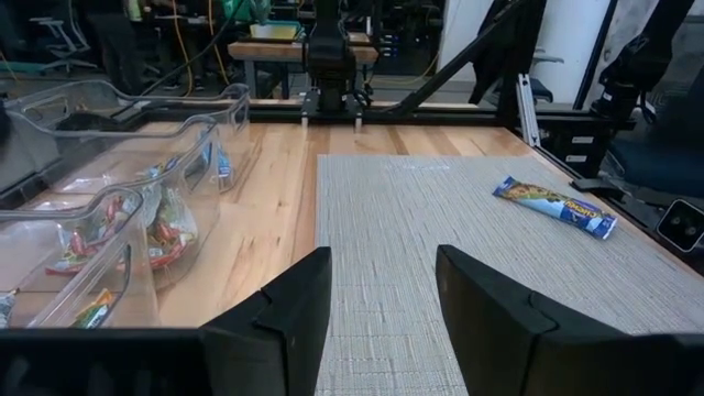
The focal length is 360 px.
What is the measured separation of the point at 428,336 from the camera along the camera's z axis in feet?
0.903

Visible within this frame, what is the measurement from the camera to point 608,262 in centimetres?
36.2

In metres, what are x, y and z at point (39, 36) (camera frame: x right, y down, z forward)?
(-3.942, -2.053, 4.406)

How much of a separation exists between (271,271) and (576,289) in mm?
284

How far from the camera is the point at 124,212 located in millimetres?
228

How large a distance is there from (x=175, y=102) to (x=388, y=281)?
2.125ft

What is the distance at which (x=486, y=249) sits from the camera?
0.374 metres

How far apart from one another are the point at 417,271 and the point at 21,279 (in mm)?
332

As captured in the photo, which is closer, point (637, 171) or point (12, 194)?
point (12, 194)

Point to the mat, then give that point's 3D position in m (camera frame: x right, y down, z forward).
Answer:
(440, 231), at (0.096, 0.034, 0.400)

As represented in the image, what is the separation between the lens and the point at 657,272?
351 mm

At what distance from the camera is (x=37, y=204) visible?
41.9 cm

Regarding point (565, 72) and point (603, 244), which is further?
point (565, 72)

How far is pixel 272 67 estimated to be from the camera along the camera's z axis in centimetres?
242.4

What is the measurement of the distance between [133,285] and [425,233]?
0.911ft

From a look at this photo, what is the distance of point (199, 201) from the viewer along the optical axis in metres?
0.350

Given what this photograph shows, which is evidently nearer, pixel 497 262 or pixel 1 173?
pixel 497 262

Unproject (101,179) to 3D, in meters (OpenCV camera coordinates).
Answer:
(-0.341, -0.029, 0.475)
